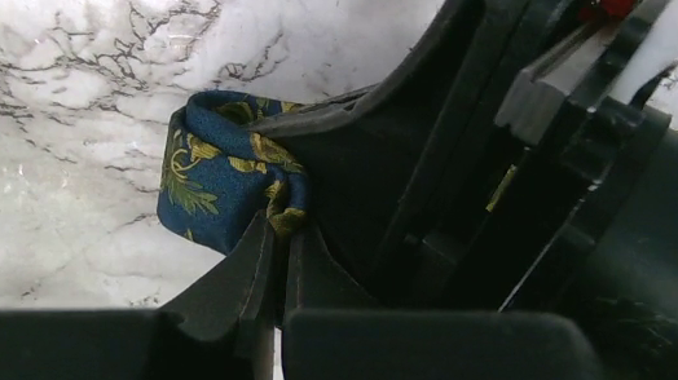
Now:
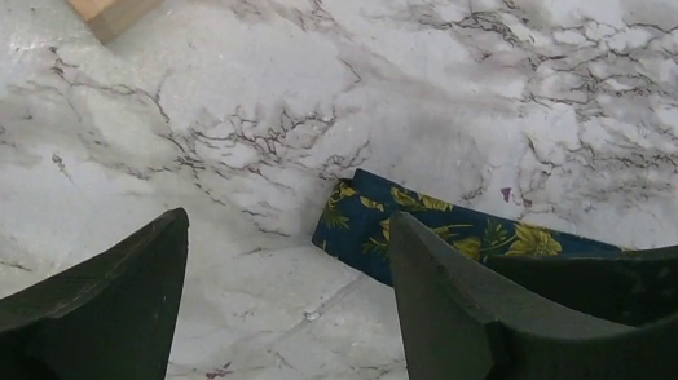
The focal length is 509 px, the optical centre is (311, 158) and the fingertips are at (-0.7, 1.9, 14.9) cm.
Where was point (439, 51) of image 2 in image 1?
out of view
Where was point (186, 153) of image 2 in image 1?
out of view
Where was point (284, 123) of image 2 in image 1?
[136, 27]
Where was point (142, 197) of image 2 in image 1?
out of view
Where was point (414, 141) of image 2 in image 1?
[358, 20]
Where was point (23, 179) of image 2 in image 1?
out of view
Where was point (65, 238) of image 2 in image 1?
out of view
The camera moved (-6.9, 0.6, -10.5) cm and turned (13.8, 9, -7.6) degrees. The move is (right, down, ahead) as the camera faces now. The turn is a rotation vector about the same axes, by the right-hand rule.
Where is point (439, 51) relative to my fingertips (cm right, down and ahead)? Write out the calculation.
Same point in image 1: out of view, so can't triangulate
Depth by eye: about 29.9 cm
Right of the camera = (x - centre x) * depth / focal length = (439 - 311) * 29.9 / 509 = 7.5 cm
Down from the camera = (y - centre y) * depth / focal length = (51 - 158) * 29.9 / 509 = -6.3 cm
Offset = (right, down, depth) - fingertips = (7.5, -6.3, 29.9) - (-0.7, 1.9, 14.9) = (8.2, -8.2, 15.0) cm
Between the fingers? no
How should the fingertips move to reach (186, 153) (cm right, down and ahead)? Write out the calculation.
Same point in image 1: out of view, so can't triangulate
Depth by eye: about 26.3 cm
Right of the camera = (x - centre x) * depth / focal length = (186 - 311) * 26.3 / 509 = -6.5 cm
Down from the camera = (y - centre y) * depth / focal length = (153 - 158) * 26.3 / 509 = -0.3 cm
Offset = (right, down, depth) - fingertips = (-6.5, -0.3, 26.3) - (-0.7, 1.9, 14.9) = (-5.8, -2.2, 11.4) cm
Between the fingers? no
